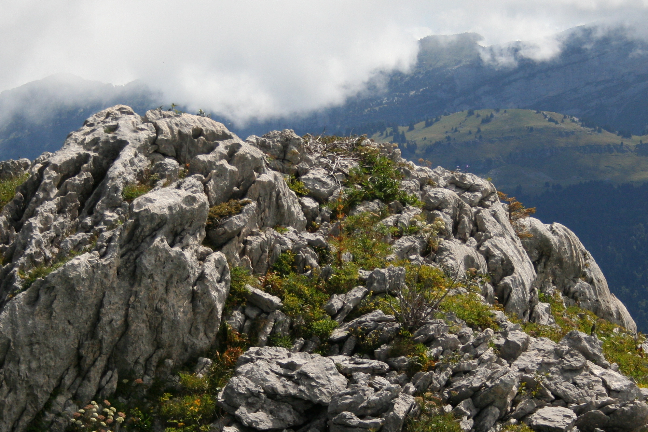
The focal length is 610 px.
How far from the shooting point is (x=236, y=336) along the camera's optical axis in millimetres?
18327

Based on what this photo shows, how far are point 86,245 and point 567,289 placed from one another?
2886 centimetres

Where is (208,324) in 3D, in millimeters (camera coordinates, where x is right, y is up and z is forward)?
(-3479, -3276, 18208)

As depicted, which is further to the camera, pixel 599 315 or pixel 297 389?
pixel 599 315

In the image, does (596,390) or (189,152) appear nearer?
(596,390)

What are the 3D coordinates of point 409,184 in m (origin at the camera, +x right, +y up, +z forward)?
(4.57, 1.69, 32.42)

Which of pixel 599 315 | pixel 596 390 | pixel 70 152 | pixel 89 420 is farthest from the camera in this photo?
pixel 599 315

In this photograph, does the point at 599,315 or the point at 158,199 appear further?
the point at 599,315

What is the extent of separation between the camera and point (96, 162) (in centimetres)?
2278

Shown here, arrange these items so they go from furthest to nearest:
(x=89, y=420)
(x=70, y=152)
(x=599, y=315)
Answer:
(x=599, y=315)
(x=70, y=152)
(x=89, y=420)

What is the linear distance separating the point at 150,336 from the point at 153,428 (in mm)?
2665

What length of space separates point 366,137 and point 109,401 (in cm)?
2673

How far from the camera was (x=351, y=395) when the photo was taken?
52.6 feet

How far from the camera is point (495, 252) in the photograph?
29497 millimetres

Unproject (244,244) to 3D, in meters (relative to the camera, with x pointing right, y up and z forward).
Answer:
(-2.82, -1.01, 21.43)

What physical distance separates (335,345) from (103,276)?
7238 millimetres

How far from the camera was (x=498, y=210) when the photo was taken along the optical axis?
34.8 metres

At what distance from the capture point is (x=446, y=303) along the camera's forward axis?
70.2 feet

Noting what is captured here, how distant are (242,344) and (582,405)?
10.0m

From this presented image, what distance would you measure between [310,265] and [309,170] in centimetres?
1015

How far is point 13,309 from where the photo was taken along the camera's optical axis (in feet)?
52.2

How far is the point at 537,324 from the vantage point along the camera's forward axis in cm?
2473

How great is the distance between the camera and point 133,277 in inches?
700
